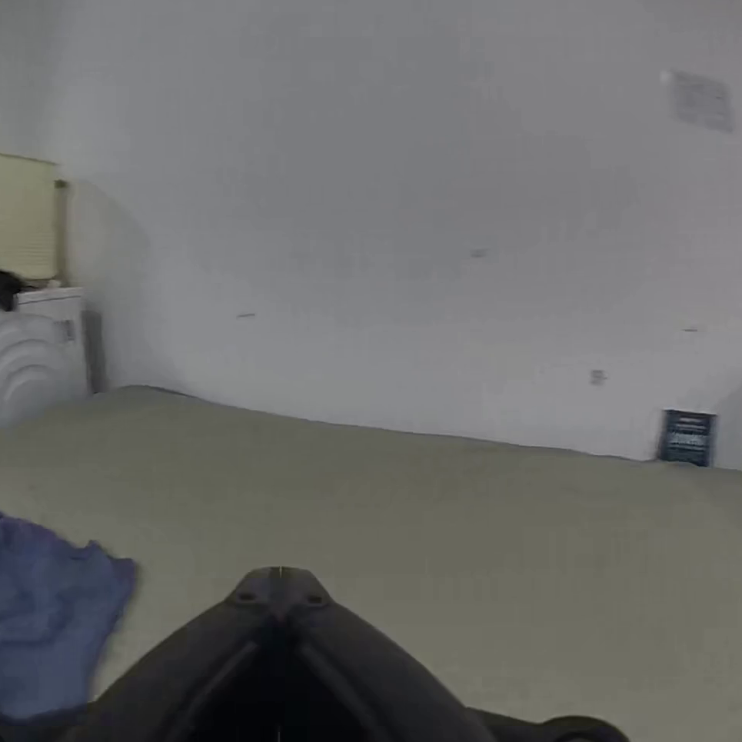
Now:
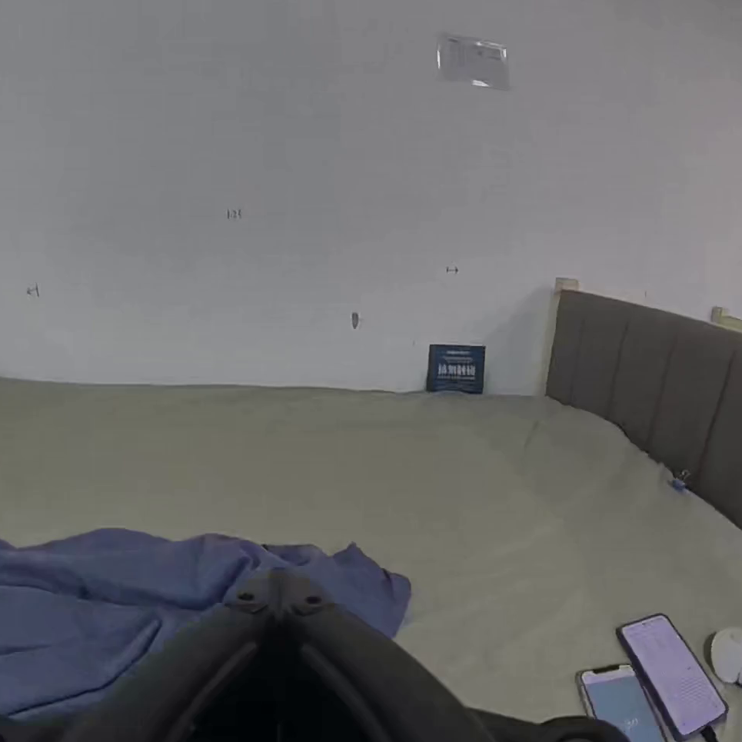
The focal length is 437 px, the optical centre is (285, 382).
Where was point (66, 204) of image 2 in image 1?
[289, 227]
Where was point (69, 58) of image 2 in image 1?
[285, 73]
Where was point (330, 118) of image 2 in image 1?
[573, 154]
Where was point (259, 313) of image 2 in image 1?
[497, 362]
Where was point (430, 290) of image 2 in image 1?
[668, 350]
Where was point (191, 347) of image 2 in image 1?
[420, 392]
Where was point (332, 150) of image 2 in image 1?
[577, 190]
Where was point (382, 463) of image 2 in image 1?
[646, 547]
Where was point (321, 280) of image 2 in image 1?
[564, 331]
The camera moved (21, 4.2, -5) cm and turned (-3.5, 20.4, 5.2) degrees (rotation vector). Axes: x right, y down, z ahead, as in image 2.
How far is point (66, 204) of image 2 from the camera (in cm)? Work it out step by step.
Match in image 1: (289, 227)
Lens distortion: too large to triangulate
Estimated depth ≈ 112.1 cm
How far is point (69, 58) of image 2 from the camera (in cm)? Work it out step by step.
Match in image 1: (285, 73)
Lens distortion: too large to triangulate
Estimated depth ≈ 98.7 cm
